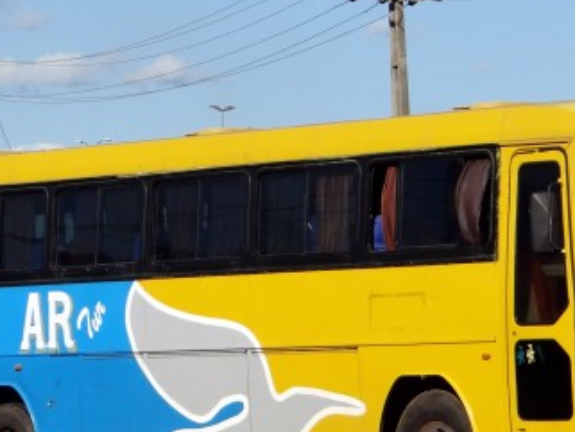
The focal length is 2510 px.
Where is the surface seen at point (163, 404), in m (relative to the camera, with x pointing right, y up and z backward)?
(-1.13, -1.72, -22.87)

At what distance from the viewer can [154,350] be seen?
22917 mm

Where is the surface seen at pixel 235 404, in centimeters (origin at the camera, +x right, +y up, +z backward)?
(-46, -166, -2217)

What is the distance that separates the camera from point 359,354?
824 inches

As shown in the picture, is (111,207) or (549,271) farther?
(111,207)

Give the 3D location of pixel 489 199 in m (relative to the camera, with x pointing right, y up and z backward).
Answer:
(1.60, 0.13, -19.82)

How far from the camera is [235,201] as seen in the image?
877 inches

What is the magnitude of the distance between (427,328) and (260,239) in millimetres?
2263

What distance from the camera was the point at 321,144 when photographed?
21621 millimetres

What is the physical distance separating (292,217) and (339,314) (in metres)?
1.10

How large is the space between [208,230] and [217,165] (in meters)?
0.59

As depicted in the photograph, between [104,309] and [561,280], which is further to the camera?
[104,309]

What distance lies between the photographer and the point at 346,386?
69.2 ft

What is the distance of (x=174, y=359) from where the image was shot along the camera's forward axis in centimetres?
2271

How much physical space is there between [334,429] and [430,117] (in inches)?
110

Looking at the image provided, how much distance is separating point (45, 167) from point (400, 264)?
5198mm

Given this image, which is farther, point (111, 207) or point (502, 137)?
point (111, 207)

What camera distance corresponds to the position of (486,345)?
1970 cm

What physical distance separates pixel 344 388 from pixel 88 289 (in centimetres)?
350

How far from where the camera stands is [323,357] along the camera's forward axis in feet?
69.8

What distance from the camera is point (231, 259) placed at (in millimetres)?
22207
